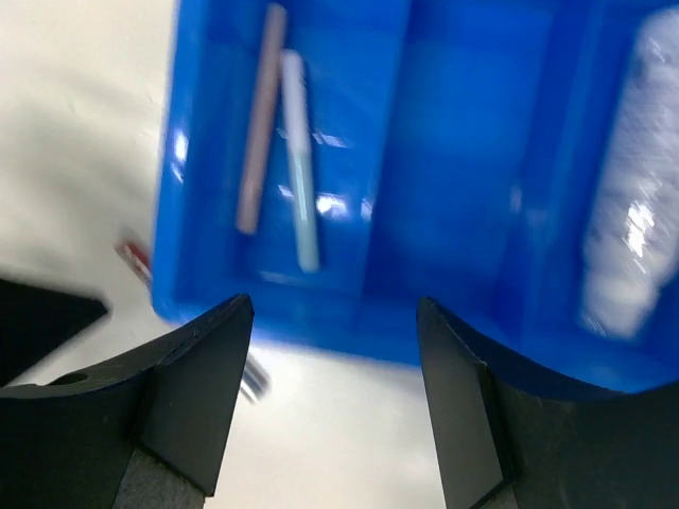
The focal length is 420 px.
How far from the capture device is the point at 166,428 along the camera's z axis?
8.2 cm

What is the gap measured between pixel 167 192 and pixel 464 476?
155mm

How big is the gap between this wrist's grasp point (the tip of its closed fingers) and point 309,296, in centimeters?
9.3

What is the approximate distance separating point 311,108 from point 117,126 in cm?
12.4

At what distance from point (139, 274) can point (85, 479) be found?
231 millimetres

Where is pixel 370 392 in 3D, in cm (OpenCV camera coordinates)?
(1.4, 9.2, 27.0)

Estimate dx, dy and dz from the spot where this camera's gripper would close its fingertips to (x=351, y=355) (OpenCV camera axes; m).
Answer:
(0.007, 0.026, 0.029)

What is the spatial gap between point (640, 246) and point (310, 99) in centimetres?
19.2

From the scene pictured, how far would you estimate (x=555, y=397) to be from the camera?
62mm

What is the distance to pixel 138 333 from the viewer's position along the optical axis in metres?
0.276

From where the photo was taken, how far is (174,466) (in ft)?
0.283

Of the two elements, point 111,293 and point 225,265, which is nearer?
point 225,265

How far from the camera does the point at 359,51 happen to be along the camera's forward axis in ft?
0.784

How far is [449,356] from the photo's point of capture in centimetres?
10.0

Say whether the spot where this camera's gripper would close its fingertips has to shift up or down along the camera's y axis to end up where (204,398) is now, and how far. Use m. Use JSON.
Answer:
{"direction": "down", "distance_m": 0.017}

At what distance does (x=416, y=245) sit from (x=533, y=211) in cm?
6.9

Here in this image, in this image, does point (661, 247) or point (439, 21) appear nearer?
point (661, 247)

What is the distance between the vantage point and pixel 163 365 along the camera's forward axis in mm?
84

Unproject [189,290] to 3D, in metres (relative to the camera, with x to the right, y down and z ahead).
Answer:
(-0.075, 0.018, 0.196)

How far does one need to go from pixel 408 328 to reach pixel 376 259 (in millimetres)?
60

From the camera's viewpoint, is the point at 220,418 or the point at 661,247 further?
the point at 661,247

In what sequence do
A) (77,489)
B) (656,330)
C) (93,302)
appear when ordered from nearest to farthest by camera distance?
(77,489) → (93,302) → (656,330)

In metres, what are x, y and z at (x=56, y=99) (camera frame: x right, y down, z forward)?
(-0.184, -0.096, 0.259)

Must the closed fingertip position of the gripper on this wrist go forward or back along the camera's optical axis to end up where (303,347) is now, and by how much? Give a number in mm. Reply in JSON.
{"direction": "forward", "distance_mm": 32}

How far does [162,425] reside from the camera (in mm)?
80

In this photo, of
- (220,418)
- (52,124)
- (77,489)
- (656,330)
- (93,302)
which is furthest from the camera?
(52,124)

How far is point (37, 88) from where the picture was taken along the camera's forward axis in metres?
0.259
